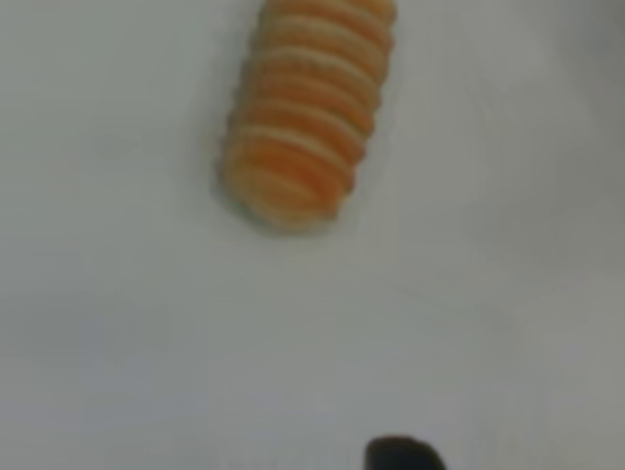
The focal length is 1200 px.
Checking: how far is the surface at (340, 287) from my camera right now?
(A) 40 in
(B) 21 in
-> B
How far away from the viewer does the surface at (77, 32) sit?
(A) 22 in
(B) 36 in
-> A
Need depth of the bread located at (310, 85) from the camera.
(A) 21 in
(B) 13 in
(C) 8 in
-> A
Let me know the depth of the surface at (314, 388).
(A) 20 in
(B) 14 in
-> A
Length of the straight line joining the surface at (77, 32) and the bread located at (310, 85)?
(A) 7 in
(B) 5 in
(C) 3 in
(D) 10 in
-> B
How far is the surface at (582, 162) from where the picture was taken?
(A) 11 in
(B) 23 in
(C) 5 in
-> B
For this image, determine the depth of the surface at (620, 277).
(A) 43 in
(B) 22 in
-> B
